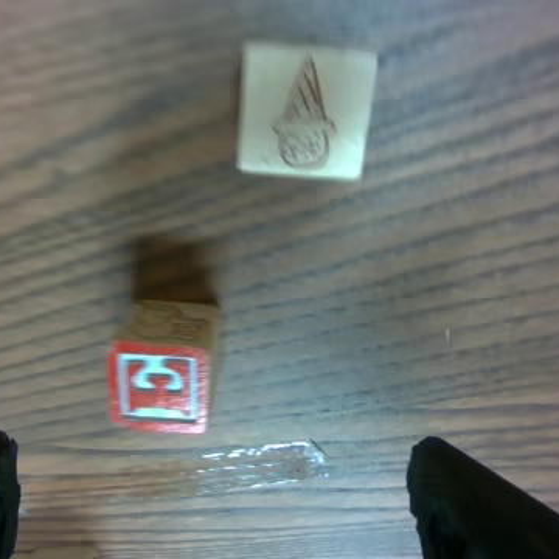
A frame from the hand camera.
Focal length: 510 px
<question>Is the white cube at pixel x=308, y=93 over 2 in wide?
(A) Yes
(B) No</question>
<answer>(B) No</answer>
<question>To bring the red-marked block at pixel x=162, y=350 to the white cube at pixel x=308, y=93, is the motion to the right or to the left in the image?
(A) right
(B) left</question>
<answer>(A) right</answer>
<question>With the gripper camera view in mind, would the red-marked block at pixel x=162, y=350 be wider than 3 in?
(A) Yes
(B) No</question>
<answer>(B) No</answer>
<question>Toward the white cube at pixel x=308, y=93 in the image: is the red-marked block at pixel x=162, y=350 moved up or down?
(A) up
(B) down</question>
<answer>(A) up</answer>
